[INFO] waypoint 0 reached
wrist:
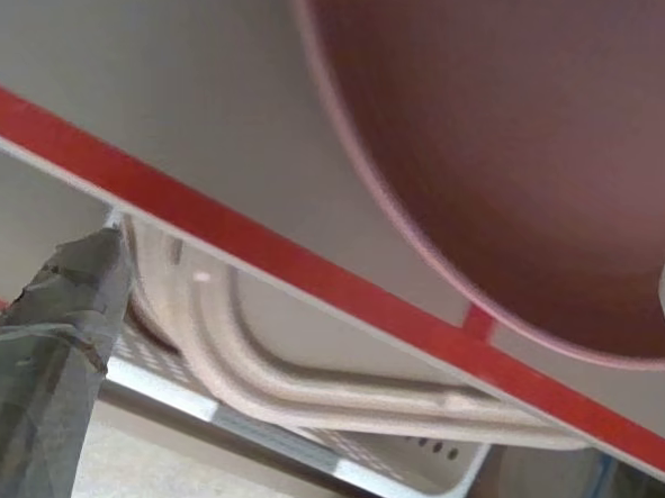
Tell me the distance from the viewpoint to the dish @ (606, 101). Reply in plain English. The dish @ (606, 101) appears at a camera distance of 0.207 m.
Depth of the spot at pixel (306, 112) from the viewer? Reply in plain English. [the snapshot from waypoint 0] The estimated depth of the spot at pixel (306, 112) from the camera is 0.172 m.
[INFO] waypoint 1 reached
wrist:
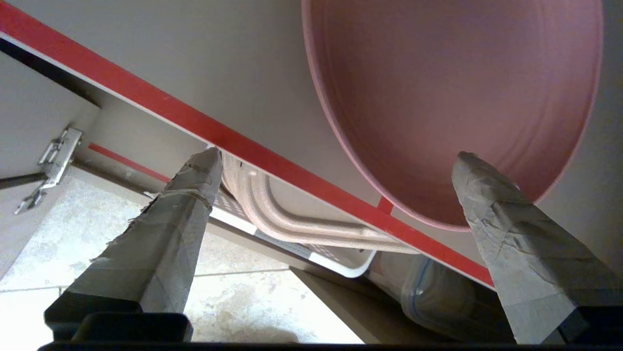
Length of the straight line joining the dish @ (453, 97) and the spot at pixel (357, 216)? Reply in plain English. Between the dish @ (453, 97) and the spot at pixel (357, 216), the distance is 0.092 m.
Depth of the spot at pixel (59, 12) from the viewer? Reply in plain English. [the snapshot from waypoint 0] The distance between the lens and the spot at pixel (59, 12) is 0.152 m.
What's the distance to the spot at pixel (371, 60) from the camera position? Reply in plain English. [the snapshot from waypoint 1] In camera coordinates, the spot at pixel (371, 60) has a depth of 0.160 m.
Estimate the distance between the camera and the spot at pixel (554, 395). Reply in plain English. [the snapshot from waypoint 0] The z-distance from the camera to the spot at pixel (554, 395) is 0.202 m.
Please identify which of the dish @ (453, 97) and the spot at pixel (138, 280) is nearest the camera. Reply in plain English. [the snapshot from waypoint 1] Weighing the dish @ (453, 97) against the spot at pixel (138, 280) for camera distance, the nearer is the spot at pixel (138, 280).
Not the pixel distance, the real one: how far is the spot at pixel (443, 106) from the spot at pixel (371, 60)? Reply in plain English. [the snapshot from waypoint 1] A string stretched from the spot at pixel (443, 106) to the spot at pixel (371, 60) would measure 0.054 m.
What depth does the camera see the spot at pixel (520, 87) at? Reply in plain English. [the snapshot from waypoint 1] The depth of the spot at pixel (520, 87) is 0.204 m.
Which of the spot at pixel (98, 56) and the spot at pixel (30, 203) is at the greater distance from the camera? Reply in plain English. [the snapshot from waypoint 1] Of the spot at pixel (98, 56) and the spot at pixel (30, 203), the one sitting further away is the spot at pixel (30, 203).
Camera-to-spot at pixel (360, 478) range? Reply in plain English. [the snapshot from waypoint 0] From the look of it, the spot at pixel (360, 478) is 0.412 m from the camera.
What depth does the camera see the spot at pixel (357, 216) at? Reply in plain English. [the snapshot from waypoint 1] The spot at pixel (357, 216) sits 0.169 m from the camera.
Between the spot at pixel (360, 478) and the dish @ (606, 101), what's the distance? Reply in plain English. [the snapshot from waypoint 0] Between the spot at pixel (360, 478) and the dish @ (606, 101), the distance is 0.275 m.
